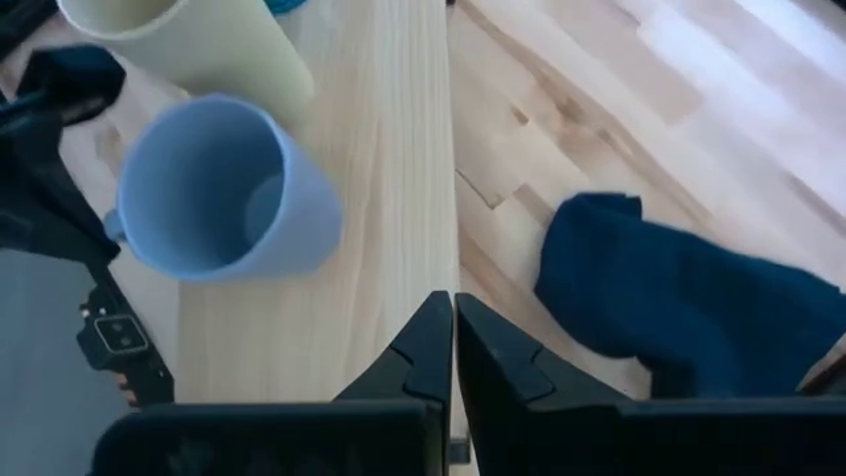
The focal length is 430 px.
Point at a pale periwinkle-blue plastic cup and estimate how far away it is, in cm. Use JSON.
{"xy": [228, 213], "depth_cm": 28.0}
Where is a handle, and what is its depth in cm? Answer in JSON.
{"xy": [113, 236], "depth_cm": 23.5}
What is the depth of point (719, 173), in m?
0.387
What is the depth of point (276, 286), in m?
0.290
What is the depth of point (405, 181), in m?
0.283
